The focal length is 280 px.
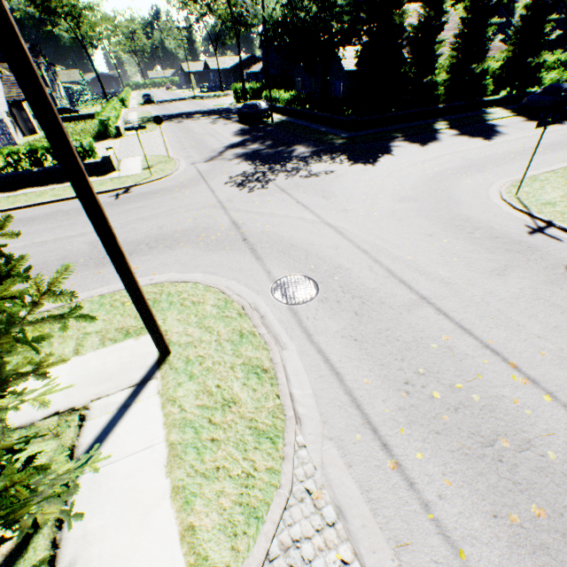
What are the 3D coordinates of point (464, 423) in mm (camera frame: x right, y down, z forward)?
(2579, 1999, 4035)

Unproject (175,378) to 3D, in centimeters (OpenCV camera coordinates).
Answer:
(-185, 164, 487)

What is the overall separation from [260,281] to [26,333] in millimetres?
5108

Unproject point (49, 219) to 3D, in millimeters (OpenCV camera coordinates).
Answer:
(-9370, -2568, 11336)

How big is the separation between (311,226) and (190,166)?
407 inches

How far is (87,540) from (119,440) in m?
1.10

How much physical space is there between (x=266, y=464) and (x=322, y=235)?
645cm

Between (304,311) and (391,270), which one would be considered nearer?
(304,311)

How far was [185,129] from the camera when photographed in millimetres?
26719

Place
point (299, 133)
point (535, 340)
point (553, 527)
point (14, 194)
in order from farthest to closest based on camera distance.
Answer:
point (299, 133), point (14, 194), point (535, 340), point (553, 527)

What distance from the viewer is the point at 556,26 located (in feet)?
150

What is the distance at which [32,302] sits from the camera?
2605 mm

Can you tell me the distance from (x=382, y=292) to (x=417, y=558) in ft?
14.5

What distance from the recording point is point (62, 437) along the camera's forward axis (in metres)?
4.22

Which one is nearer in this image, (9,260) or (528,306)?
(9,260)

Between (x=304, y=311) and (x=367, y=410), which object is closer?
(x=367, y=410)

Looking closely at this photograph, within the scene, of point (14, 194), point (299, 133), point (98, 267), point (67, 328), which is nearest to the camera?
point (67, 328)

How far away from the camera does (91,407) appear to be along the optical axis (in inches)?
179

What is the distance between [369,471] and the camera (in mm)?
3646

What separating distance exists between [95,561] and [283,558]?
6.76ft

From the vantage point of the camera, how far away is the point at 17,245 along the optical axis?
379 inches

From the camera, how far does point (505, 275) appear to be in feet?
21.7

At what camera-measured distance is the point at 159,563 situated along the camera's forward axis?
3.04m
